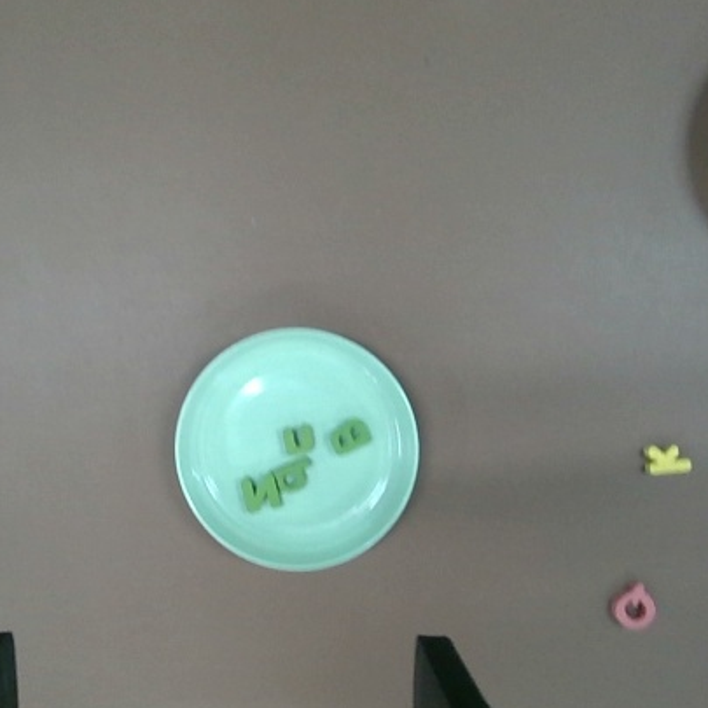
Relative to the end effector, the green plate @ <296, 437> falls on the right.
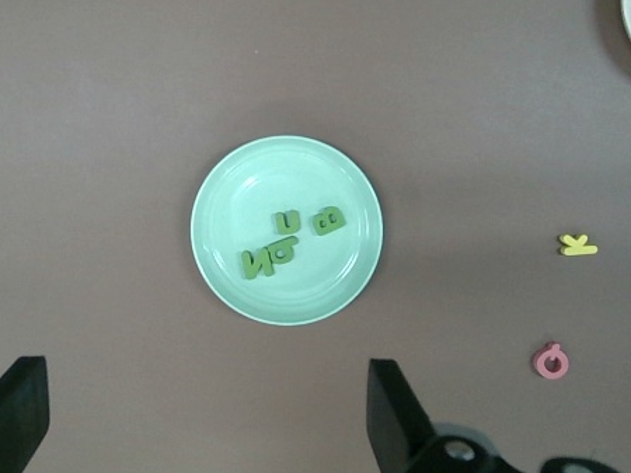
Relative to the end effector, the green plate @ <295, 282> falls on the right.
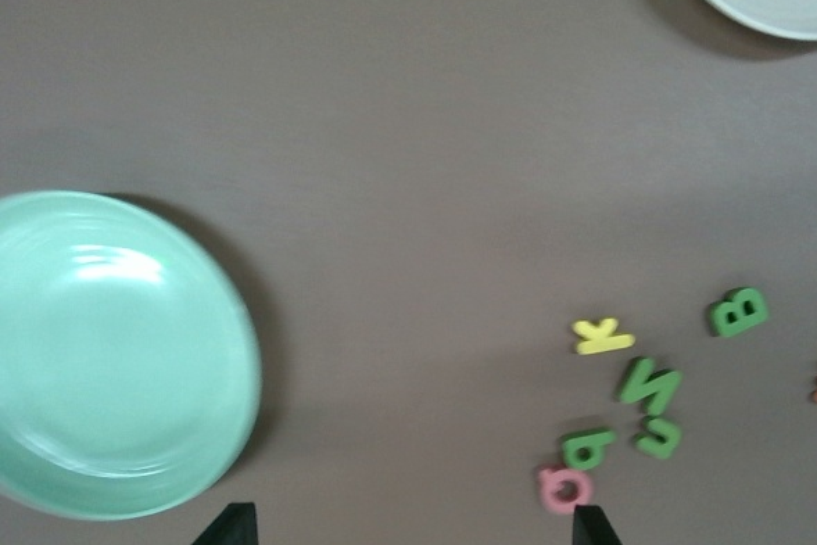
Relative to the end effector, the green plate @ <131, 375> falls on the left.
